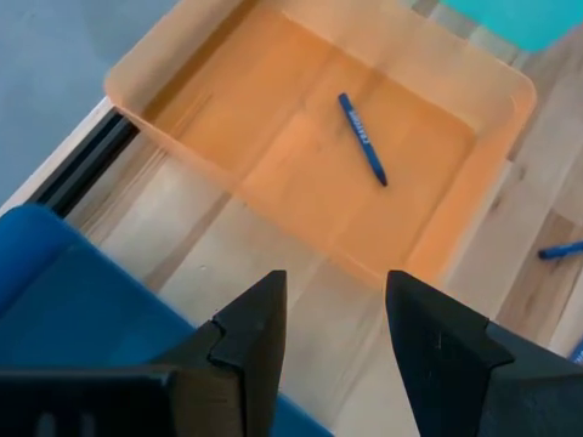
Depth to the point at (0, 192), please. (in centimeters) 124.8
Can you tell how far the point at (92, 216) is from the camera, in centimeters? 31.1
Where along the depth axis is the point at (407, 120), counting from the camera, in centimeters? 33.9
